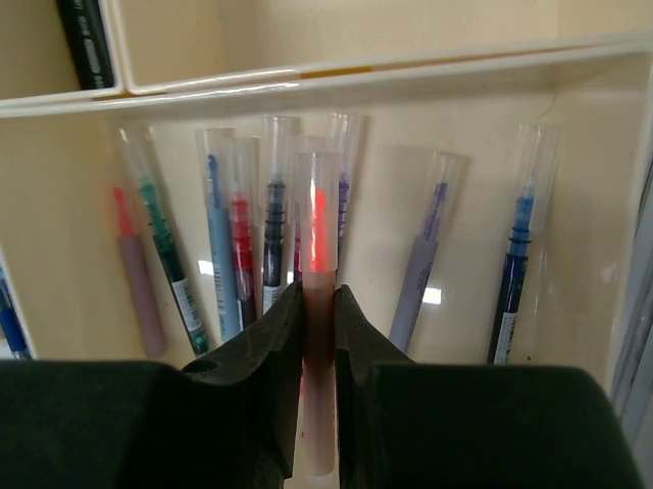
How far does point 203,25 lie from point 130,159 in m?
0.080

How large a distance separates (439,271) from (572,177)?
2.73 inches

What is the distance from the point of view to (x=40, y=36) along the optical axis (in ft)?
0.568

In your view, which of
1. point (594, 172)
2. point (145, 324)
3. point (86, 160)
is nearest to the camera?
point (594, 172)

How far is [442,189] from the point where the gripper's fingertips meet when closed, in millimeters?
75

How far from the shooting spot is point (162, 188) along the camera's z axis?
0.209 metres

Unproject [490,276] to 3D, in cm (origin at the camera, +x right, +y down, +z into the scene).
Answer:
(7.3, 1.6, 18.8)

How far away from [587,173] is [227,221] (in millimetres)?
156

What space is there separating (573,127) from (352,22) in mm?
99

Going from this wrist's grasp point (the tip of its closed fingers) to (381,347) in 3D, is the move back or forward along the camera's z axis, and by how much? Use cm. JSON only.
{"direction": "back", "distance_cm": 6.1}

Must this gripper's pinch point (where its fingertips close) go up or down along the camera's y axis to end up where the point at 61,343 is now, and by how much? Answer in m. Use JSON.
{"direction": "down", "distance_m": 0.028}

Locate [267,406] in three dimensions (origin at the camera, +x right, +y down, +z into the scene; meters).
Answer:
(-0.012, 0.029, 0.070)

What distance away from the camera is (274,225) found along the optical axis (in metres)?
0.197

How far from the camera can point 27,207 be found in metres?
0.165

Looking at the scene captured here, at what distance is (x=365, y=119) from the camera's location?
179 millimetres

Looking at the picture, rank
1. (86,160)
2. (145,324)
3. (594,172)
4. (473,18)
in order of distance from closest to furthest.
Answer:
(594,172) → (473,18) → (86,160) → (145,324)

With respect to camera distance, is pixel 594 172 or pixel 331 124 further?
pixel 331 124

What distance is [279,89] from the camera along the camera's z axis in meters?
0.118

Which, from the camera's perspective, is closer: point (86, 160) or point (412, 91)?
point (412, 91)

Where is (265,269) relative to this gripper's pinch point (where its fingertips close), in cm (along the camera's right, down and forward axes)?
(-3.0, -0.5, 5.5)

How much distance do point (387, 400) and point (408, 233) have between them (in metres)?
0.161

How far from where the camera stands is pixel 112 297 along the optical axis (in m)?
0.213

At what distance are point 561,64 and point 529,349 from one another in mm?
139

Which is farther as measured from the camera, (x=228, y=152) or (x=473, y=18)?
(x=228, y=152)

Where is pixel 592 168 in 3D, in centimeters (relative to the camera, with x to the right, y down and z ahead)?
(8.7, -2.5, 13.4)

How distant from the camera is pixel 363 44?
0.171 metres

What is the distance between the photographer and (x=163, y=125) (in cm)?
19.8
